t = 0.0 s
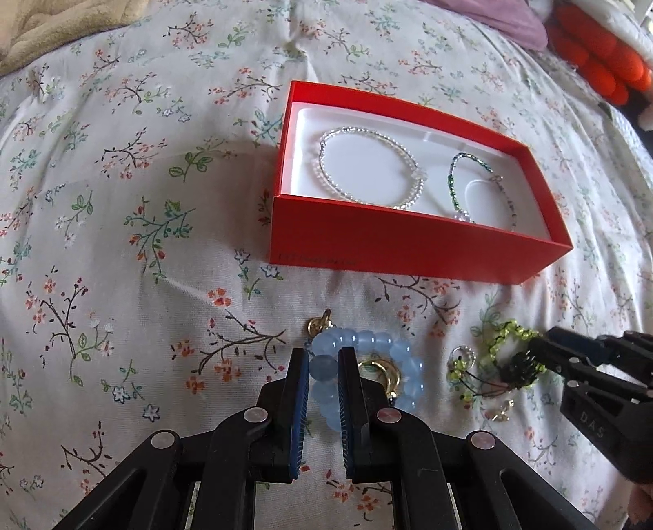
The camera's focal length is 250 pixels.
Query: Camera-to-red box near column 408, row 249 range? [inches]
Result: 5.7
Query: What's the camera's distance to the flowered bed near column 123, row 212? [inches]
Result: 5.9
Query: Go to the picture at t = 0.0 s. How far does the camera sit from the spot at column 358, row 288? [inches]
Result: 6.6
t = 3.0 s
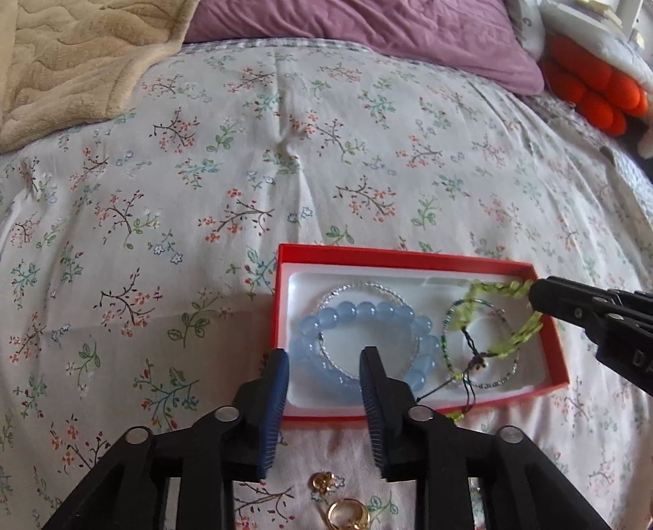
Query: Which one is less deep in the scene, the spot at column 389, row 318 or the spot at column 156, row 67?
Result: spot at column 389, row 318
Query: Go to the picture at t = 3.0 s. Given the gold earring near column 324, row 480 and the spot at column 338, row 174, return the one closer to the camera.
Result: gold earring near column 324, row 480
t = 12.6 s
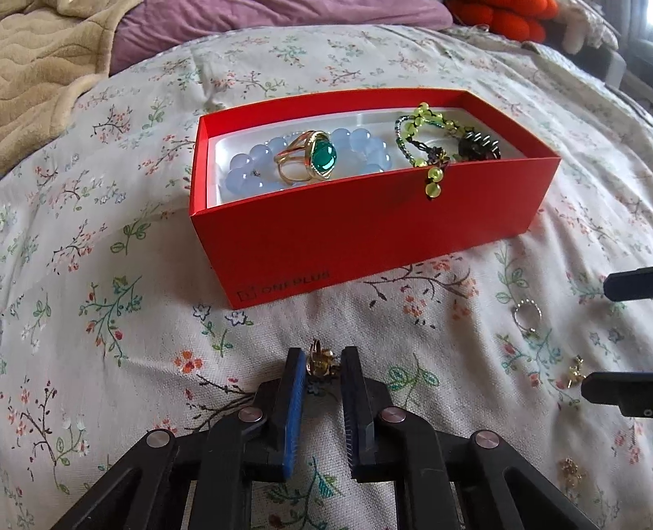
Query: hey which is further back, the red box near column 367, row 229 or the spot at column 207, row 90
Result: spot at column 207, row 90
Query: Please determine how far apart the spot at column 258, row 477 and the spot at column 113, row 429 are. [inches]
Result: 3.2
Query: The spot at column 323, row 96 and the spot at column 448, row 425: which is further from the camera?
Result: spot at column 323, row 96
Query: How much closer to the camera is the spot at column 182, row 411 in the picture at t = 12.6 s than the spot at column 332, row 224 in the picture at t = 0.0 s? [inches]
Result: 1.1
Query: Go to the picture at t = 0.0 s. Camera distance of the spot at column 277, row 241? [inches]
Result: 5.5
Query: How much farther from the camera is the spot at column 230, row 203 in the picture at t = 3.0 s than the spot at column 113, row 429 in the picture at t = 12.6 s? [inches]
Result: 5.5
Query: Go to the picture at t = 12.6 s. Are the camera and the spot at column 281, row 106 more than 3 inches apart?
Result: yes
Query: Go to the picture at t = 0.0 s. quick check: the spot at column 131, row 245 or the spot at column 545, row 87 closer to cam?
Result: spot at column 131, row 245
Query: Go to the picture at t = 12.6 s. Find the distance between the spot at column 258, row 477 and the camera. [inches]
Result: 2.4
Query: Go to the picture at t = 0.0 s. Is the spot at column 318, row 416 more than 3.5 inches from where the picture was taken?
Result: yes
